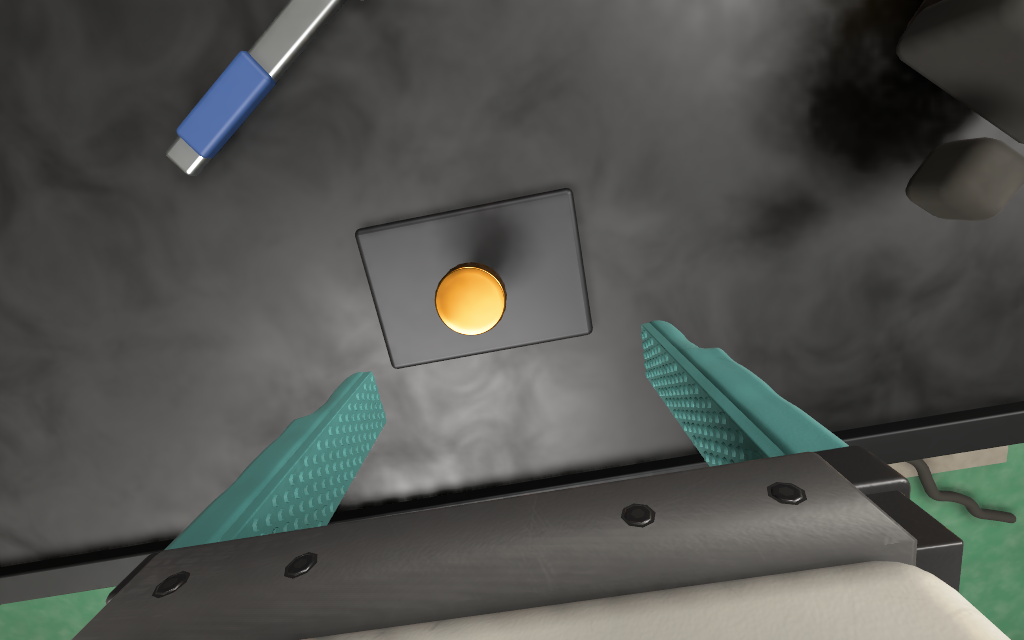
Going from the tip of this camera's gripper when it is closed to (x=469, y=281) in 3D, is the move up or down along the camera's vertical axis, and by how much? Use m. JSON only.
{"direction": "up", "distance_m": 0.042}

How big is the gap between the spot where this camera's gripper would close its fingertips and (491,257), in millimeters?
99

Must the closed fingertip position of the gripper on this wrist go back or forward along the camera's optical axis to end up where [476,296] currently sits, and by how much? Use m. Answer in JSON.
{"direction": "forward", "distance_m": 0.039}

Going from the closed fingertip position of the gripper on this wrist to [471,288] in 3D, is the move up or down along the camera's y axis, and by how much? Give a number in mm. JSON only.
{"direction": "up", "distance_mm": 38}

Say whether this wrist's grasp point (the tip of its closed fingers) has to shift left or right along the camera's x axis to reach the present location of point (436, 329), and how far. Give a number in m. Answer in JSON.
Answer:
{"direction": "left", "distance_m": 0.045}

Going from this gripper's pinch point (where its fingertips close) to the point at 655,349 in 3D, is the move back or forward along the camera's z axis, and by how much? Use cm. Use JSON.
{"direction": "back", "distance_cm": 2.5}

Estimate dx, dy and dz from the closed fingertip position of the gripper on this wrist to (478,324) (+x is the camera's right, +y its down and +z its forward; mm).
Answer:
(-16, -20, 43)

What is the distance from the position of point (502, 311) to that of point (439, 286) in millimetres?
34

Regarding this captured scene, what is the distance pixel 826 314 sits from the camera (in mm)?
280

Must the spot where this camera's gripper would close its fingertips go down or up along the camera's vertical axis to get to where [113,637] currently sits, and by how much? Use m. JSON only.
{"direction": "down", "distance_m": 0.020}

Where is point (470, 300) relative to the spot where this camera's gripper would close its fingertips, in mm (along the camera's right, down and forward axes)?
(-20, -32, 40)

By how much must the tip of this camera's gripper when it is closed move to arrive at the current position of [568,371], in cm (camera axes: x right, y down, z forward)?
(3.8, 1.1, 10.7)

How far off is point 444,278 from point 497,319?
3.4 centimetres

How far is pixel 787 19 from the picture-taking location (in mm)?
236

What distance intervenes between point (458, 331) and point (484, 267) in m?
0.035

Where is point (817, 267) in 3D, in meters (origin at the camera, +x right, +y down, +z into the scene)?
(0.186, -0.032, 0.272)

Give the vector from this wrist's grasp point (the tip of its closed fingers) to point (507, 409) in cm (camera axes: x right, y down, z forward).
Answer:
(-0.2, 3.8, 11.4)

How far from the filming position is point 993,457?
1184 mm

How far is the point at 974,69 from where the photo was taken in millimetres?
198

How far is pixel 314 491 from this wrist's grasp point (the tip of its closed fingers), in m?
0.084
